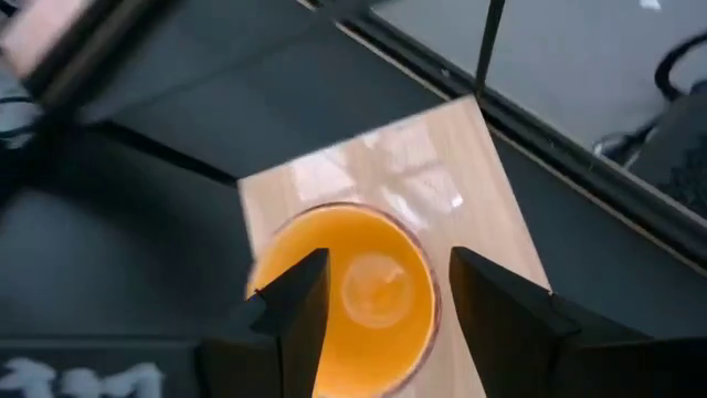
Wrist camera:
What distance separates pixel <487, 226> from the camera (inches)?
Approximately 10.0 inches.
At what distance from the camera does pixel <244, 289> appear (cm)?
Approximately 32.7 centimetres.
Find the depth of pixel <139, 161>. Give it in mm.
Approximately 379 millimetres.
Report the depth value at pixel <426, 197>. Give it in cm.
Approximately 26.9 centimetres.
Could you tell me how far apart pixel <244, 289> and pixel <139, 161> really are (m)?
Approximately 0.184 metres.
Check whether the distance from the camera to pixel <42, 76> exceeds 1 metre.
No.
